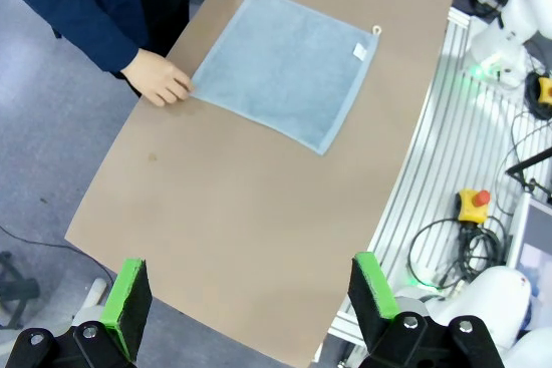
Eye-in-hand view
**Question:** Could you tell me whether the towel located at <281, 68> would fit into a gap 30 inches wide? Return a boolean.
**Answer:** true

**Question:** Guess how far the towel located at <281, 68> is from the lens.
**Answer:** 81.3 centimeters

